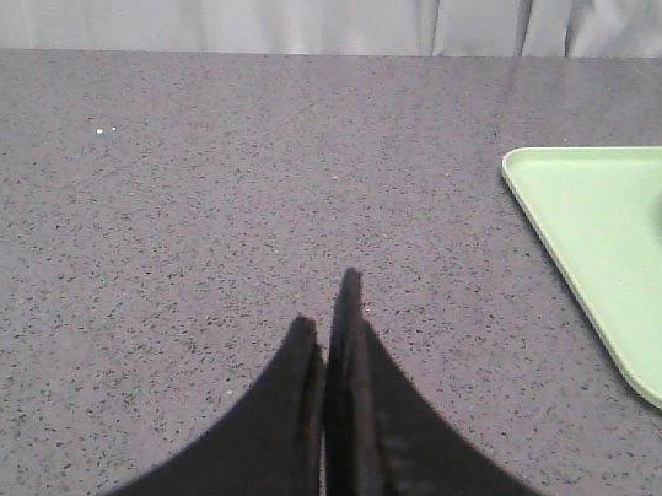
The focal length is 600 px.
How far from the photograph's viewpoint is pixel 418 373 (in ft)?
1.093

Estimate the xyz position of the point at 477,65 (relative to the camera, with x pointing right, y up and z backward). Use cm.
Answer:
(17.0, 21.2, -69.3)

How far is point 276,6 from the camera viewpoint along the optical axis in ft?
2.149

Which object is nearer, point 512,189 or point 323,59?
point 512,189

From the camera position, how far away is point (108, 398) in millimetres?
313

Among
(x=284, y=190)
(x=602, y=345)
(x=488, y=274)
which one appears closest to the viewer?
(x=602, y=345)

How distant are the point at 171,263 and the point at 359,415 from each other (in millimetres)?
329

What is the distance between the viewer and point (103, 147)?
0.504 meters

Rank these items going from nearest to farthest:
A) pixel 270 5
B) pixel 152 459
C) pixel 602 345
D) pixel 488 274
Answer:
1. pixel 152 459
2. pixel 602 345
3. pixel 488 274
4. pixel 270 5

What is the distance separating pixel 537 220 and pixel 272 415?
1.270 ft

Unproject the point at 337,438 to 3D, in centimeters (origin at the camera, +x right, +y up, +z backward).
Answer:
(0.1, -3.1, -9.9)

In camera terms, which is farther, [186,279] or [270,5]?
[270,5]

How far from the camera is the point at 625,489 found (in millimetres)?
289

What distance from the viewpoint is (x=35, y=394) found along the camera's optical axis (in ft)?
1.027

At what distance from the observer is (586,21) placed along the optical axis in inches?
27.41

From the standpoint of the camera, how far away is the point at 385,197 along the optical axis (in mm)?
469

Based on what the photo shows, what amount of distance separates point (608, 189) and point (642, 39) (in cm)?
32.9

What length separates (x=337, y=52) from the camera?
693 millimetres

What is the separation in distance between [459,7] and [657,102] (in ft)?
0.776

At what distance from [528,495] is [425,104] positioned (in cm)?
57.0

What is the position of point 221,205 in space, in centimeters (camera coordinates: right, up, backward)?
(-8.1, 3.2, -44.9)

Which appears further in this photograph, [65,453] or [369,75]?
[369,75]

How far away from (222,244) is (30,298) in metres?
0.120
